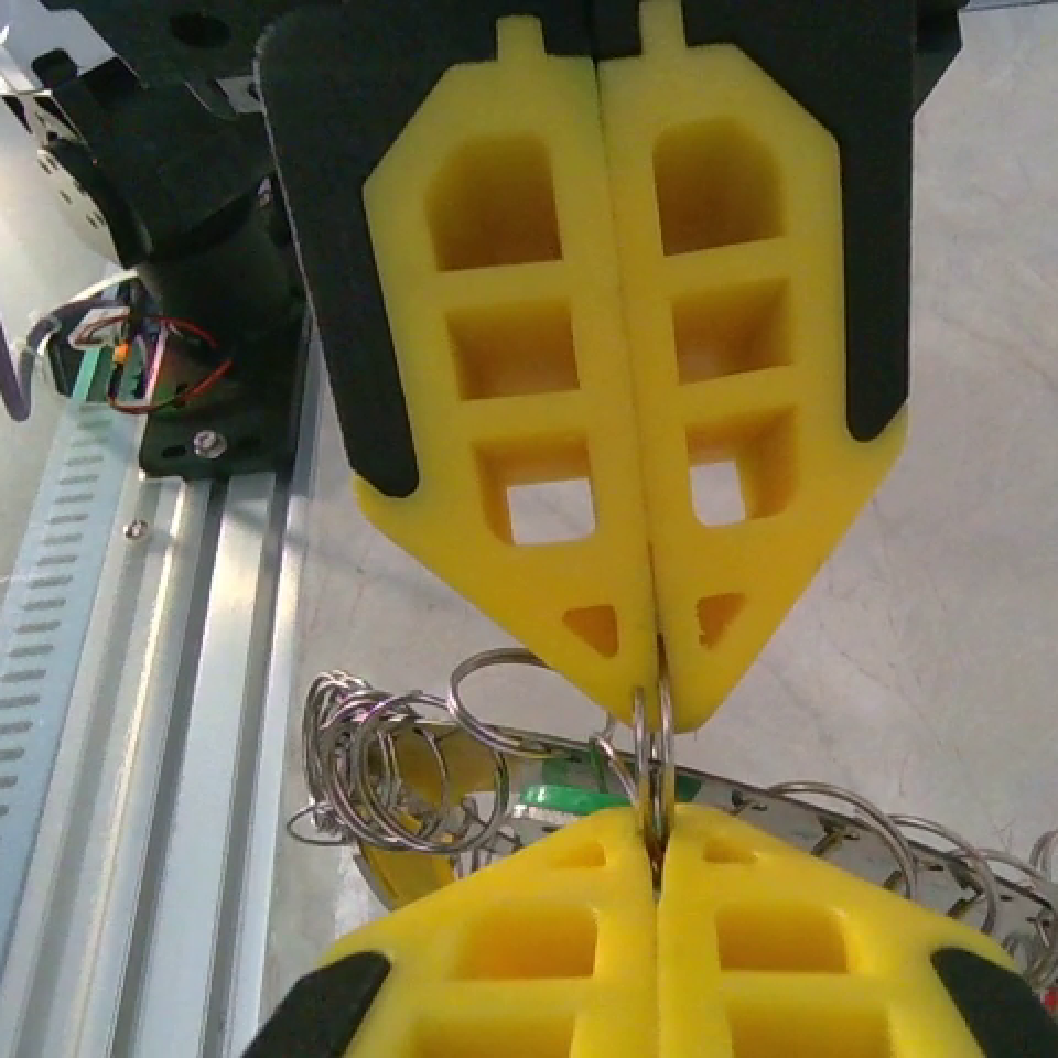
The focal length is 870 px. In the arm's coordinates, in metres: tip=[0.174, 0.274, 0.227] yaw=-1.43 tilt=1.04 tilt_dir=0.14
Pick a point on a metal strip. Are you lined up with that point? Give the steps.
Metal strip: at (3, 765)
Going straight down, the gripper lands at: (649, 1016)
Offset right in the picture ≈ -0.246 m
Offset up in the picture ≈ 0.083 m
Picture right, in the arm's axes = (cos(yaw), sin(yaw)) = (cos(-1.43), sin(-1.43)) = (0.140, -0.990)
Picture up, in the arm's axes = (-sin(yaw), cos(yaw)) = (0.990, 0.140)
Move = offset right * picture right + offset up * picture up = -0.246 * (0.140, -0.990) + 0.083 * (0.990, 0.140) = (0.048, 0.255) m
New position = tip + move = (0.174, 0.274) + (0.048, 0.255) = (0.222, 0.529) m
Distance to move = sqrt(0.048^2 + 0.255^2) = 0.259 m
Lined up (within 0.02 m)? 0.259 >= 0.02, so no
